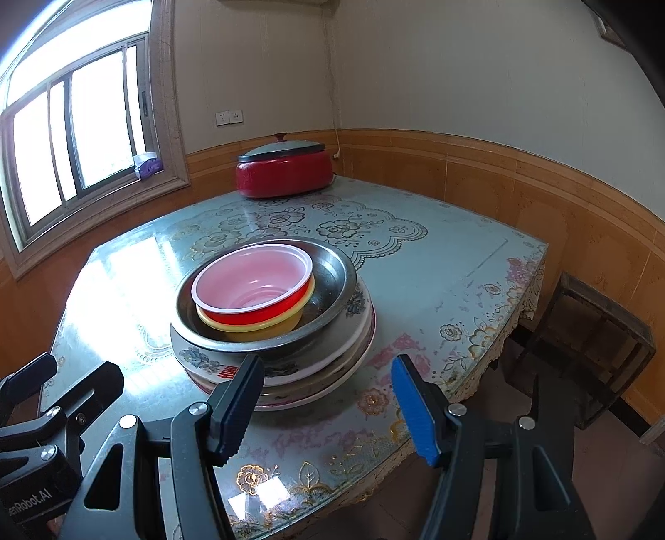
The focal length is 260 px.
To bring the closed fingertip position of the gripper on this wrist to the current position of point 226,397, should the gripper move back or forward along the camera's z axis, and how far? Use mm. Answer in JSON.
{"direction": "back", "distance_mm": 48}

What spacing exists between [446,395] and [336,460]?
0.11m

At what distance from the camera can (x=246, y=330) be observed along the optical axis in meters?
0.20

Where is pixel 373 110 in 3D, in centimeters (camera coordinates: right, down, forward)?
(29.6, -116.3, 134.2)

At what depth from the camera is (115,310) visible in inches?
12.98

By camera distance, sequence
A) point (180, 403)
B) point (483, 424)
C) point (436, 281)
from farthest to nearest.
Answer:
point (436, 281) → point (180, 403) → point (483, 424)

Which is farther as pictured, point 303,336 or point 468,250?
point 468,250

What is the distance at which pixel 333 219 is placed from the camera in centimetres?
55.0

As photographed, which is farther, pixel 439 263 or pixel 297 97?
pixel 297 97

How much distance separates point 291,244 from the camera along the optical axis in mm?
294

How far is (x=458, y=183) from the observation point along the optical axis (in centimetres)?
117.1

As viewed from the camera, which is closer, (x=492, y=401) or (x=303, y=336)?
(x=303, y=336)

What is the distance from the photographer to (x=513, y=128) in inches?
29.60

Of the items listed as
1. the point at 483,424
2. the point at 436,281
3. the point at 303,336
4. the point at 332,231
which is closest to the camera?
the point at 483,424

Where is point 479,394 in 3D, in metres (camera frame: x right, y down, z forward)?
(0.700, 0.484, 0.967)

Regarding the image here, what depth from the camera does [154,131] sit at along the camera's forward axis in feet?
3.28

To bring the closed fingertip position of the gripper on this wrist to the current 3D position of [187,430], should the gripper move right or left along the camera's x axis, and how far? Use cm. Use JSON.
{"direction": "left", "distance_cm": 4.4}

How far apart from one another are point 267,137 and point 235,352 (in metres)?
1.64

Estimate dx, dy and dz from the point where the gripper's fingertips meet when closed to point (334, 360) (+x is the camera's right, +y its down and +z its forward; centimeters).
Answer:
(0.4, 1.7, 6.1)

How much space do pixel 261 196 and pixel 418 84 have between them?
3.736ft

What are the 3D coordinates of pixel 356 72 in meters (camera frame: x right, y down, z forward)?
(0.191, -1.440, 1.237)

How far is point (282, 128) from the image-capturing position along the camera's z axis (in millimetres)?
1430

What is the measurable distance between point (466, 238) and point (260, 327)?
43.0 centimetres

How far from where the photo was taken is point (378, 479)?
0.18 m

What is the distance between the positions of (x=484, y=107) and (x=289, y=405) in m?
1.38

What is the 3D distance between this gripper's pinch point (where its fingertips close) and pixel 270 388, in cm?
7.0

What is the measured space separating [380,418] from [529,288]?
0.33m
